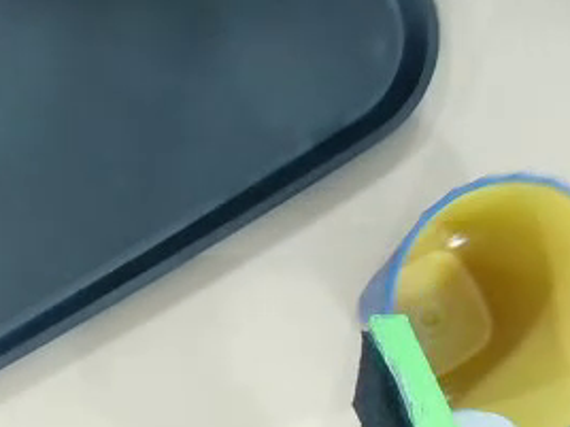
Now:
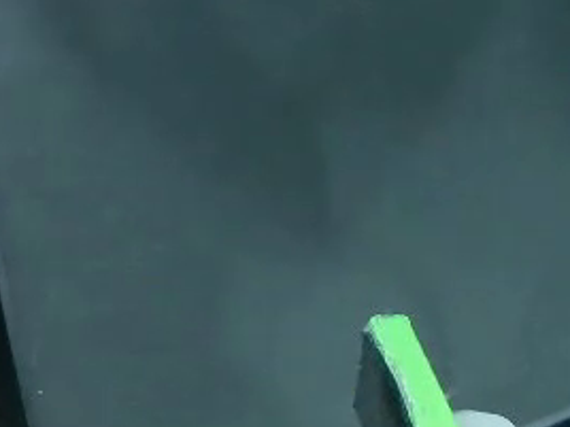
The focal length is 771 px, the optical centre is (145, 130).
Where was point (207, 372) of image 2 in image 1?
out of view
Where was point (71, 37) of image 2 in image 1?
out of view
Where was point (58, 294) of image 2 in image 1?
out of view
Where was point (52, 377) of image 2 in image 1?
out of view
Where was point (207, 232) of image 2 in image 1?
out of view
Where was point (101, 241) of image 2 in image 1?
out of view
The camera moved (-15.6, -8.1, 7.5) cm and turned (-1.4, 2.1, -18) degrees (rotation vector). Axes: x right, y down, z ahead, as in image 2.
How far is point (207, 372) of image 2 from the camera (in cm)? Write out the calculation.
In image 1: out of view, so can't triangulate
Estimated depth: about 25.6 cm
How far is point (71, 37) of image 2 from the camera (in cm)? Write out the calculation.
In image 1: out of view, so can't triangulate
Estimated depth: about 28.6 cm
